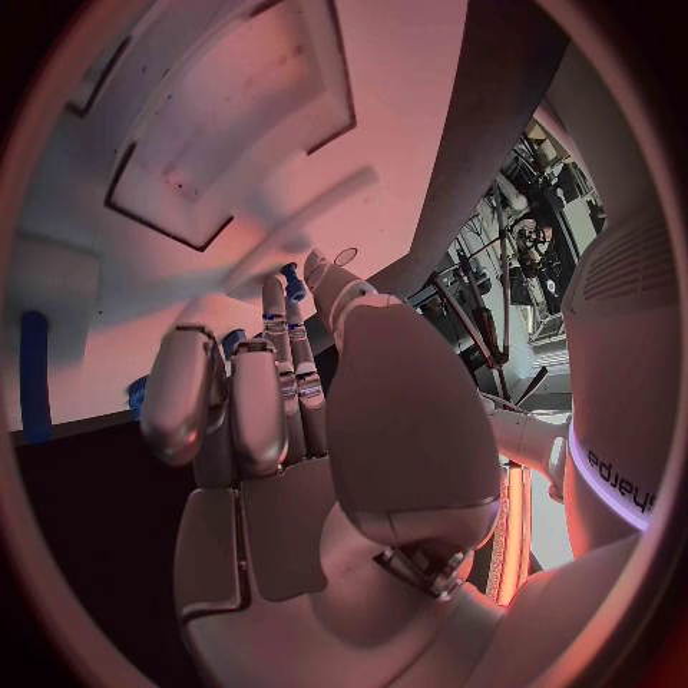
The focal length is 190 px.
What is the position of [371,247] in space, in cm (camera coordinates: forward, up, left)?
(17.5, 7.4, -3.2)

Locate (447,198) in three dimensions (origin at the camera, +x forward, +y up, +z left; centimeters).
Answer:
(16.3, 12.3, -11.6)

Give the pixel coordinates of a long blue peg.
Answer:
[32,377]

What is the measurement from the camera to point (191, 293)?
0.321 ft

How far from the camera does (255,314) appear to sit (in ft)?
0.538

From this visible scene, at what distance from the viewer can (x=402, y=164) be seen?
0.095m

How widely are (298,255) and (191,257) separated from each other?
0.220 feet

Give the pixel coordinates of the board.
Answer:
(215,128)

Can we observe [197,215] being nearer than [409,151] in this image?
Yes

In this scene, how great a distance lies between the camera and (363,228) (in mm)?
137

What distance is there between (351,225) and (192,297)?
0.373 feet

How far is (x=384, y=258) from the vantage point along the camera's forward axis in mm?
222

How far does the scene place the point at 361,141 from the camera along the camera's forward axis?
72 mm

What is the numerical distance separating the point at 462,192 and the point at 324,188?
0.177m

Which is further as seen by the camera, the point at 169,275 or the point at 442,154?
the point at 442,154

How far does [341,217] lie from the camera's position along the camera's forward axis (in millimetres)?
110

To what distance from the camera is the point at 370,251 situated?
18.2cm

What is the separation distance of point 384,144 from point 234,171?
0.076 meters

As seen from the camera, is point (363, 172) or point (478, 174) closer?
point (363, 172)
